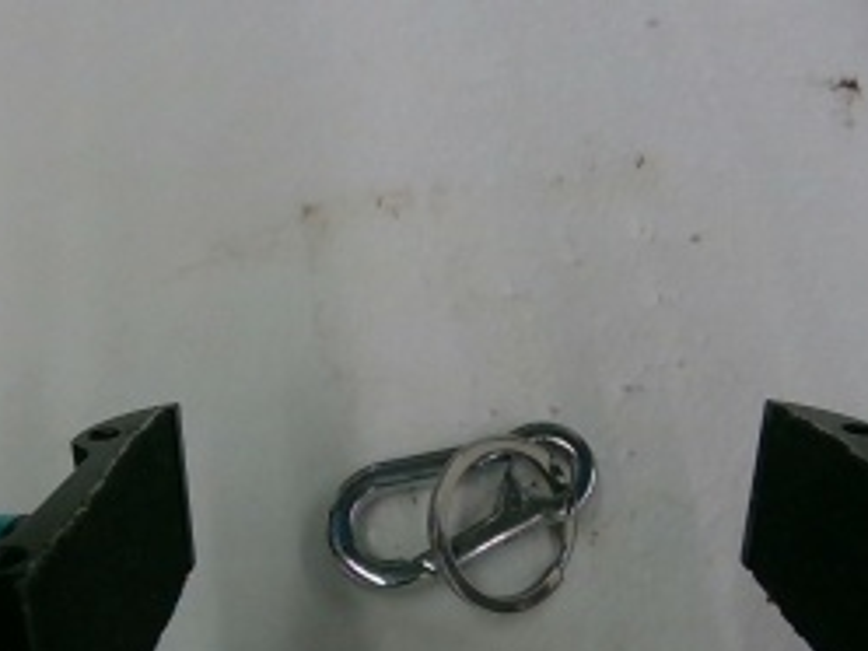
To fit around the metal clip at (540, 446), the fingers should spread 2.5 cm.
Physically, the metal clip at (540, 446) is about 4.3 cm in length.
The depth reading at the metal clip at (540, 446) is 13.5 cm.
